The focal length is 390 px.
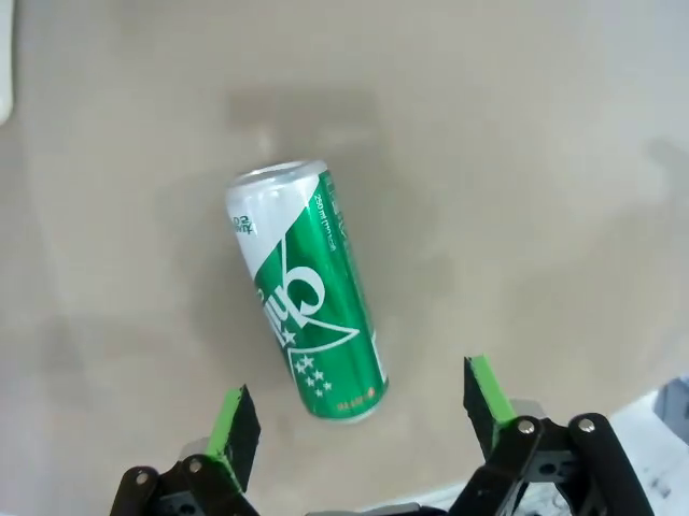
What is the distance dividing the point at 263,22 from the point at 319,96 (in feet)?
0.175

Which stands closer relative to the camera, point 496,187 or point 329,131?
point 329,131

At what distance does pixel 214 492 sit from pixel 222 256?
0.146 m

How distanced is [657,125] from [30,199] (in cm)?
47.2

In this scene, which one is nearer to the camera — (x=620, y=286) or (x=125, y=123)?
(x=125, y=123)

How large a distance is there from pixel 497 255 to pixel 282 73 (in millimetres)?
175

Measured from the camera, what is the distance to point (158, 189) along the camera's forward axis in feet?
0.642

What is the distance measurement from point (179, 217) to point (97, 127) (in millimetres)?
73

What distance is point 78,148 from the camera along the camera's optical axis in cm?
17.8

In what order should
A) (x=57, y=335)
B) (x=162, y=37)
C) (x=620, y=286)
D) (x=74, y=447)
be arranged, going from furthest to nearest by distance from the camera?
(x=620, y=286)
(x=74, y=447)
(x=57, y=335)
(x=162, y=37)

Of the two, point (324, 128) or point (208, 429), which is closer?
point (324, 128)

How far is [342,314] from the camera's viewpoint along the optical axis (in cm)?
18.7

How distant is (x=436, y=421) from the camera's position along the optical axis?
279 mm

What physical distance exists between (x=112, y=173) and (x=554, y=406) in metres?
0.388

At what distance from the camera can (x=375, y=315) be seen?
0.242m

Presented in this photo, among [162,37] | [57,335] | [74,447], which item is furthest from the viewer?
[74,447]

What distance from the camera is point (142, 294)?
0.689 feet

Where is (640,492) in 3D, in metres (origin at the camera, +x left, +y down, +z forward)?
(-0.076, 0.059, 0.067)

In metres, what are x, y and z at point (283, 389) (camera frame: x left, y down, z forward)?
(0.040, 0.082, 0.245)

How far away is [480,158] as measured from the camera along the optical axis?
8.86 inches

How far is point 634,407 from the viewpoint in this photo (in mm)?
492

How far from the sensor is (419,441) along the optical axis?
0.925 ft

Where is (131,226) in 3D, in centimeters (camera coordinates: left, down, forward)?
(12.1, -2.2, 19.8)
